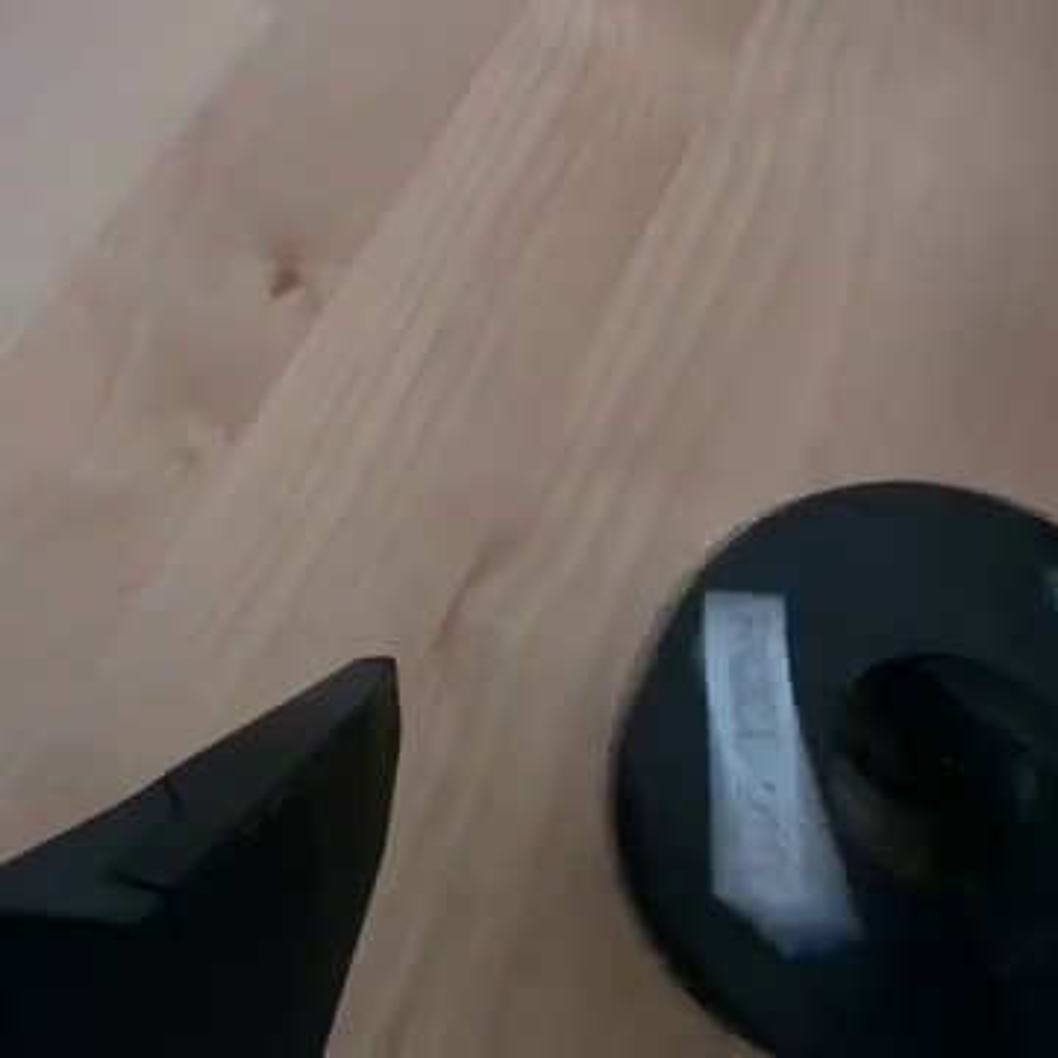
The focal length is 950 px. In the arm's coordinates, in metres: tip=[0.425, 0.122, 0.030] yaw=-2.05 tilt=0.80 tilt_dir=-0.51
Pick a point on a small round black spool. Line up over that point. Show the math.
Small round black spool: at (906, 568)
Where the gripper would land: (635, 760)
Error right in the picture ~ 0.031 m
Error up in the picture ~ 0.016 m
Picture right, in the arm's axes = (cos(yaw), sin(yaw)) = (cos(-2.05), sin(-2.05)) = (-0.461, -0.887)
Picture up, in the arm's axes = (-sin(yaw), cos(yaw)) = (0.887, -0.461)
Move = error right * picture right + error up * picture up = 0.031 * (-0.461, -0.887) + 0.016 * (0.887, -0.461) = (0.000, -0.035) m
Target = tip + move = (0.425, 0.122) + (0.000, -0.035) = (0.425, 0.087) m
Length of the move = sqrt(0.000**2 + (-0.035)**2) = 0.035 m
Lined up before moving (within 0.02 m)? 0.035 >= 0.02, so no
